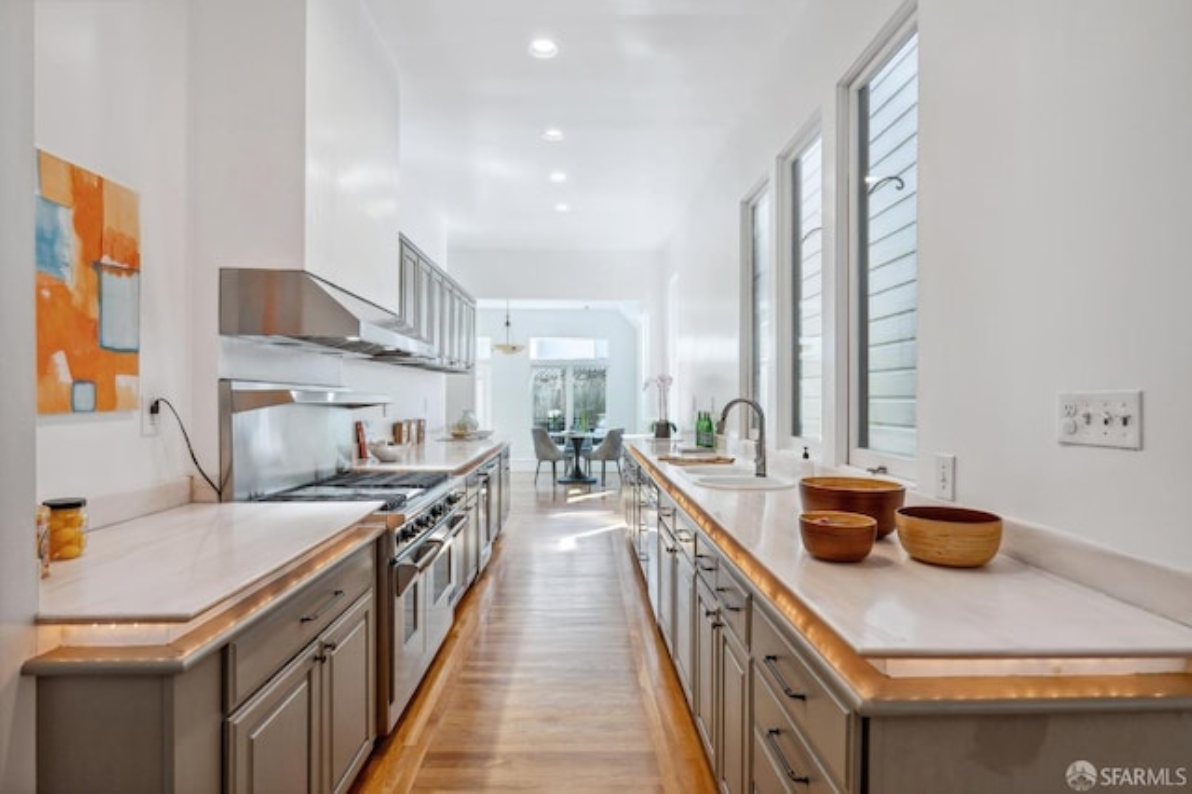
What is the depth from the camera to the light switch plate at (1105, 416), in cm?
124.0
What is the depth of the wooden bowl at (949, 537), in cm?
141.1
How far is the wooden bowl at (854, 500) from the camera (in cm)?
171.2
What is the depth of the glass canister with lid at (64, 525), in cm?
155.5
